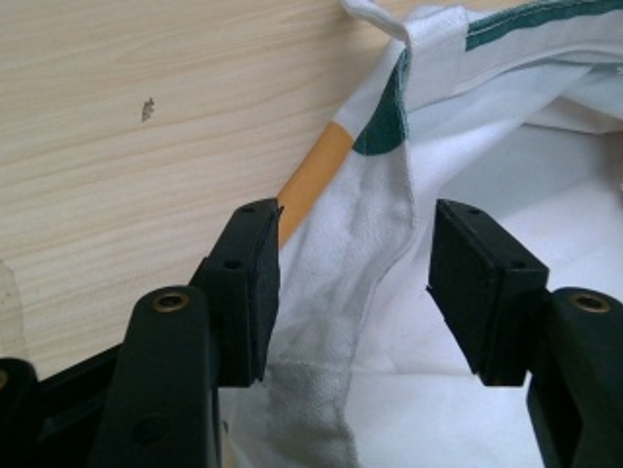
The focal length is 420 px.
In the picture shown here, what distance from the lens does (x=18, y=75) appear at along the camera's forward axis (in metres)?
0.240

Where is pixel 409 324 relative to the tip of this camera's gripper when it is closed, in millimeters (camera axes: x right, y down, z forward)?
(32, 35, 82)

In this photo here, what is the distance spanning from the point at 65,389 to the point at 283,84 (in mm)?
213

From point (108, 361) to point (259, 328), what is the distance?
2.8 centimetres

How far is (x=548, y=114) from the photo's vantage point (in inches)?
8.99

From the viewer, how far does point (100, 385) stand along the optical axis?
70 millimetres

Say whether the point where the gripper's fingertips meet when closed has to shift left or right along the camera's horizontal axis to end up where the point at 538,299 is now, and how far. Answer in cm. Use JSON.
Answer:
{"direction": "right", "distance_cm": 2.8}

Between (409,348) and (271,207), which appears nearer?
(271,207)

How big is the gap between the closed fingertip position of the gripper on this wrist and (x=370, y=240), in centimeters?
2.8

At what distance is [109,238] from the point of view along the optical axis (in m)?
0.206

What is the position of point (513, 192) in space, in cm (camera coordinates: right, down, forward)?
(11.0, -2.3, 22.6)

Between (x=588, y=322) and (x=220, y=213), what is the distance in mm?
175

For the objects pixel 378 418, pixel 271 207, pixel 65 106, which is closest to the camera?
pixel 271 207

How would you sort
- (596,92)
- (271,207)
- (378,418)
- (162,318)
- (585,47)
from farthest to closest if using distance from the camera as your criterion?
(596,92) > (585,47) > (378,418) > (271,207) > (162,318)

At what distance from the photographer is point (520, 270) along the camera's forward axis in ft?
0.249

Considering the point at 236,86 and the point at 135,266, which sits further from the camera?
the point at 236,86

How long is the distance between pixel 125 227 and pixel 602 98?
0.242 m

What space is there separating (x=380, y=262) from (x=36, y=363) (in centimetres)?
15.5

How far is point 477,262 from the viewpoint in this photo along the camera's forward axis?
84mm

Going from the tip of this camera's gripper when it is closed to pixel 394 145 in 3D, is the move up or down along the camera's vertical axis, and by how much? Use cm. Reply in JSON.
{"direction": "up", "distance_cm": 3.9}

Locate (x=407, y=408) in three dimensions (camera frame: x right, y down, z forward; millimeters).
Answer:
(36, 64, 154)

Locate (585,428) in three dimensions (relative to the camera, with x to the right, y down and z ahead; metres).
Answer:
(0.038, 0.027, 0.057)

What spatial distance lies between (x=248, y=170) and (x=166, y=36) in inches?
4.19

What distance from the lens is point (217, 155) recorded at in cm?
22.7

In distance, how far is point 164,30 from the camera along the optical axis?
25.9cm

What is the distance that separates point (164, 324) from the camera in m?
0.070
